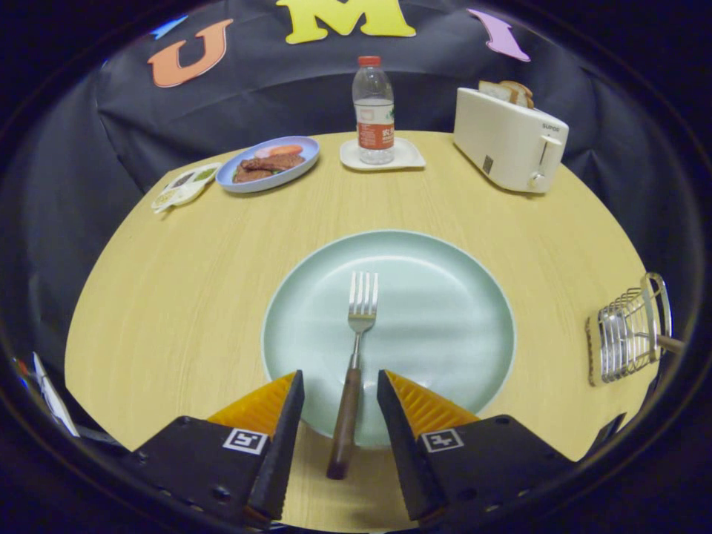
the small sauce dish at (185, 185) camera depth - 15.7 inches
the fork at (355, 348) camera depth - 7.0 inches
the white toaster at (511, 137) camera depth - 9.1 inches
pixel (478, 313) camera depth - 7.6 inches
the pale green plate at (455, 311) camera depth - 7.9 inches
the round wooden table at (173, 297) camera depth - 9.4 inches
